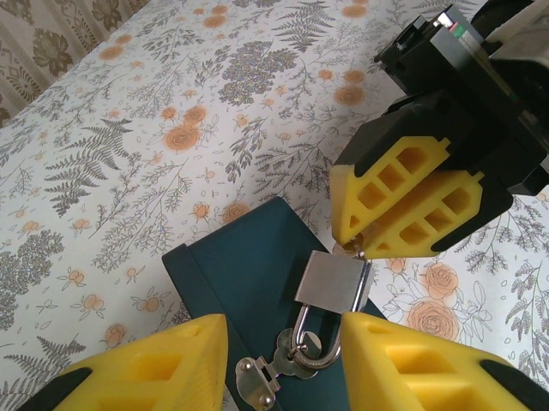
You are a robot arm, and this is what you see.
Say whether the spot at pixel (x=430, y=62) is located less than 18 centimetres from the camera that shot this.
yes
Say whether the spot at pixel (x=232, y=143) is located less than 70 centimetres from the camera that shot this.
yes
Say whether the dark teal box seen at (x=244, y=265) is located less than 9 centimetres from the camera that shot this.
no
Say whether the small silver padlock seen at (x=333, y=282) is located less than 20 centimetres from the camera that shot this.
yes
